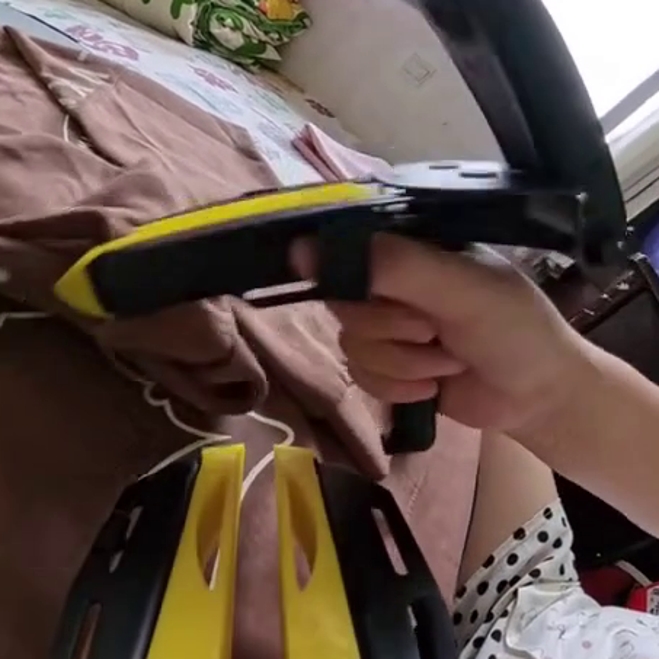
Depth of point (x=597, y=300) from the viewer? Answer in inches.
It's about 41.8 in away.
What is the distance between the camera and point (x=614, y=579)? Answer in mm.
Depth: 936 mm.
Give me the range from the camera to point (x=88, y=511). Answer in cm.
It's 18.5 cm away.
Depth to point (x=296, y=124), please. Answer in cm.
Close to 140.9 cm.
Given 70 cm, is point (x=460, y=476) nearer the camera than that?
Yes
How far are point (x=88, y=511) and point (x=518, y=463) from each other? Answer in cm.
approx 69.3 cm
